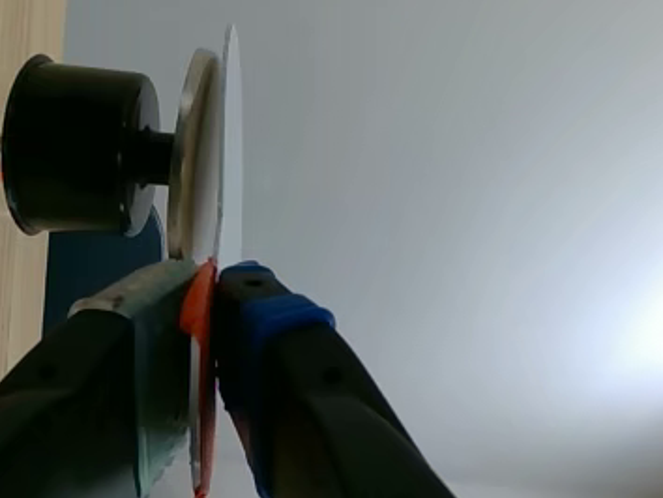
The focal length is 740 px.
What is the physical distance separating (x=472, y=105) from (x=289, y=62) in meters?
0.311

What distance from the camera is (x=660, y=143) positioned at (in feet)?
4.228

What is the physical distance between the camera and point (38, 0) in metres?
0.472

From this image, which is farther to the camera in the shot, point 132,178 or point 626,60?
point 626,60

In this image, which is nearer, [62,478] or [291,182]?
[62,478]

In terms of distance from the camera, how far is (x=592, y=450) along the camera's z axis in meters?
2.442

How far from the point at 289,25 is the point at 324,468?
1.077 m

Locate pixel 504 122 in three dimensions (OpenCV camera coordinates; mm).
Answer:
(288, -211, 1255)

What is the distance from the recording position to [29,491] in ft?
0.235

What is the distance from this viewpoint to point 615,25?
1.096m

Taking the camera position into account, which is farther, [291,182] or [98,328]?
[291,182]

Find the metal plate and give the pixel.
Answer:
[197, 154]

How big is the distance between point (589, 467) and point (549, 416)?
0.460 metres

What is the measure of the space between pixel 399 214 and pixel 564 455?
56.53 inches

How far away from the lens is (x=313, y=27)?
1.096 metres

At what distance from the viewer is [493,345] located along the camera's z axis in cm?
190.3

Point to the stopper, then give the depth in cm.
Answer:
(73, 146), 14.4 cm

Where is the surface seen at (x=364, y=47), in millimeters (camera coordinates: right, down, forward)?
(48, -305, 1128)

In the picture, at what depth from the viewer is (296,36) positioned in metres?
1.109
